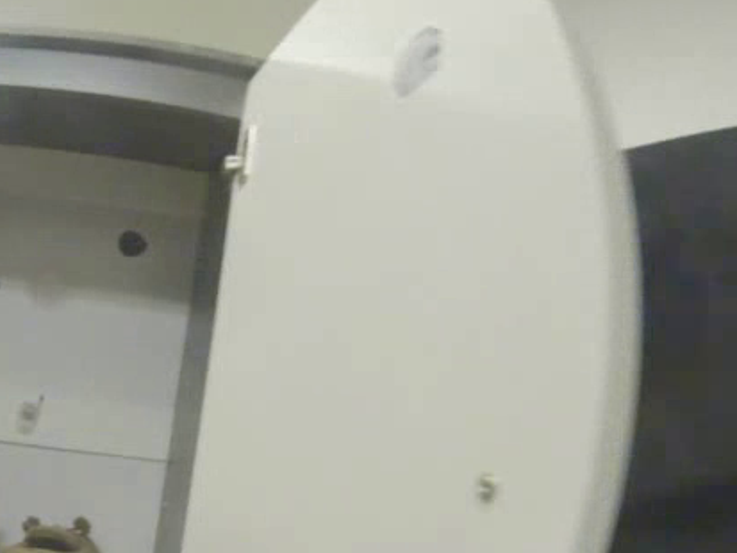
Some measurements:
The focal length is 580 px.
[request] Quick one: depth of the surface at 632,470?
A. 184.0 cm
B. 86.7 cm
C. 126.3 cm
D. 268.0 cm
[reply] B.
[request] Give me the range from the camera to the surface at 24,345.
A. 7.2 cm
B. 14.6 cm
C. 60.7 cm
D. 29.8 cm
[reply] C.
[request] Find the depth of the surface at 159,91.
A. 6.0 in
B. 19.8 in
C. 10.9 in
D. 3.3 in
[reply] B.
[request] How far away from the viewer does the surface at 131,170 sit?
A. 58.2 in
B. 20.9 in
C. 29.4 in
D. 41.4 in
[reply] C.
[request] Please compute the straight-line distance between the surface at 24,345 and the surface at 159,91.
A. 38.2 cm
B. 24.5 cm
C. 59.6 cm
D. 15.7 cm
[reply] A.
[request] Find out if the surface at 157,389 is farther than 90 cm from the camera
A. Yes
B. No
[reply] B.
